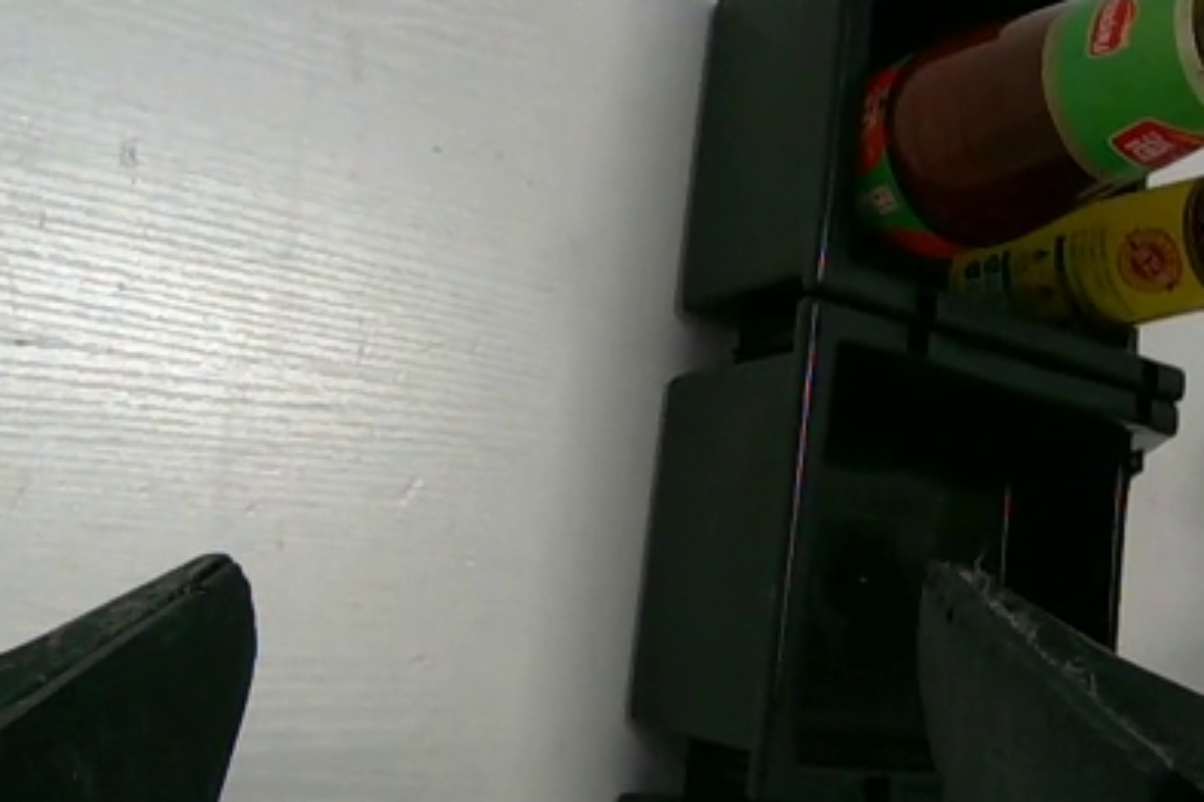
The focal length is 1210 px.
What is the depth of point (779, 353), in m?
0.33
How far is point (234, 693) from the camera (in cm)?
14.4
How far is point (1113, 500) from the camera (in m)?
0.39
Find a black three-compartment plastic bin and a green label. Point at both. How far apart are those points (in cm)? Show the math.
Black three-compartment plastic bin: at (886, 430), depth: about 37.8 cm
Green label: at (1132, 102), depth: about 24.5 cm
Difference across the image: about 6.8 cm
Depth difference = 37.8 - 24.5 = 13.3 cm
Distance = sqrt(difference across the image^2 + depth difference^2) = sqrt(6.8^2 + 13.3^2) = 14.9 cm
